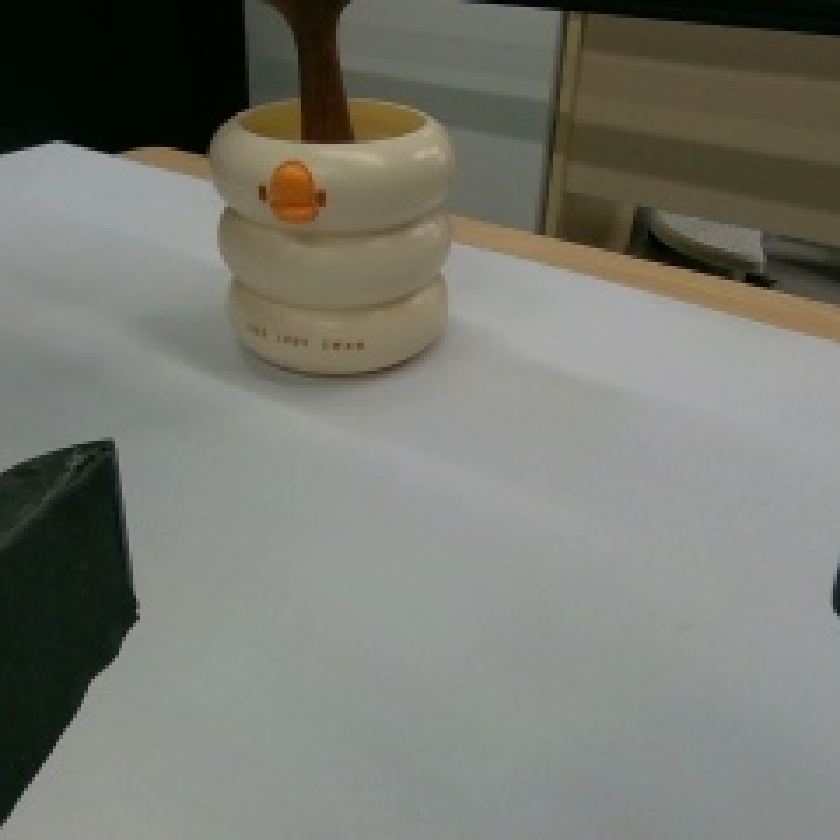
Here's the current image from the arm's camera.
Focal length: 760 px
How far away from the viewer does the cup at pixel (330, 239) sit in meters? 0.297 meters
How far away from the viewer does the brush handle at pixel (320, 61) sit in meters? 0.302 meters
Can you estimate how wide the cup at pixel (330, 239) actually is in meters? 0.097 meters
